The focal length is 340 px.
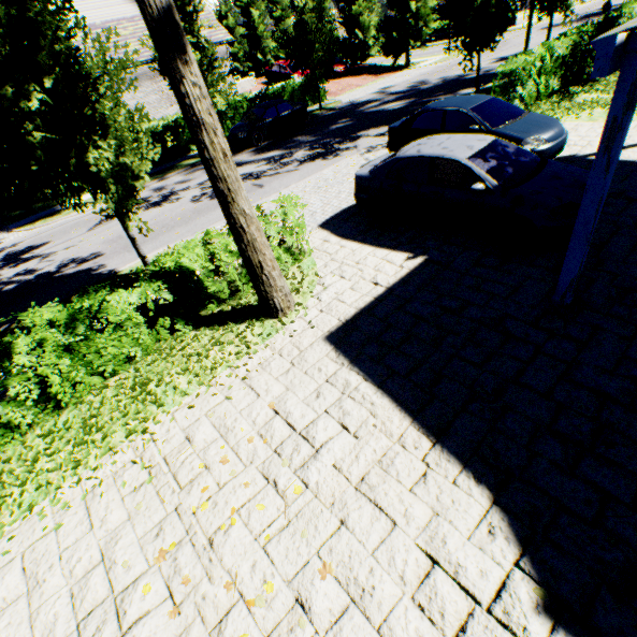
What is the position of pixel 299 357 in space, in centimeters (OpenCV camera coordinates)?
(-32, 64, 559)

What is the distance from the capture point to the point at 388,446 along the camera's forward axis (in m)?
4.12

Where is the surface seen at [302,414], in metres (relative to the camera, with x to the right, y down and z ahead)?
(-0.23, 1.32, 4.71)

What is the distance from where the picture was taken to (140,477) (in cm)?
442

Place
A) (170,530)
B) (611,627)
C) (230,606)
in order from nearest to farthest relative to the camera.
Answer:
(611,627) → (230,606) → (170,530)

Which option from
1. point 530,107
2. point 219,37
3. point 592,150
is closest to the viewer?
point 592,150

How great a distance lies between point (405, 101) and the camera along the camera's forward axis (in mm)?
19960

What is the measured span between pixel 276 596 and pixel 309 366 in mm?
2885

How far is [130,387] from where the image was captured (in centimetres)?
576

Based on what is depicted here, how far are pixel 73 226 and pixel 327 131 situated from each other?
1288 centimetres

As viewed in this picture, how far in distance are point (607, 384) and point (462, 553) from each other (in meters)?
2.74

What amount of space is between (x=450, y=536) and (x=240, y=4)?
179 feet

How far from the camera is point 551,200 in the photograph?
5920mm

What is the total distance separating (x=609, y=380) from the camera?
13.9 feet

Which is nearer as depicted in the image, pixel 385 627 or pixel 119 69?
pixel 385 627

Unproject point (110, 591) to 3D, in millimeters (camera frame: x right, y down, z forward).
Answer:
(-2163, 2829, 3459)

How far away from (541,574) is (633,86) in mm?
4712

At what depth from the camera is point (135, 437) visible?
4.95m

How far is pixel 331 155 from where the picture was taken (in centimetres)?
1445

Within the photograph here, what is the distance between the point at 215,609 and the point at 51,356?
14.6 ft

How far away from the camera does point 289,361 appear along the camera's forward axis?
18.2 ft

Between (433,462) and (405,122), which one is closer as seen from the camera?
(433,462)

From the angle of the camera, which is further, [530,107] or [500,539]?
[530,107]
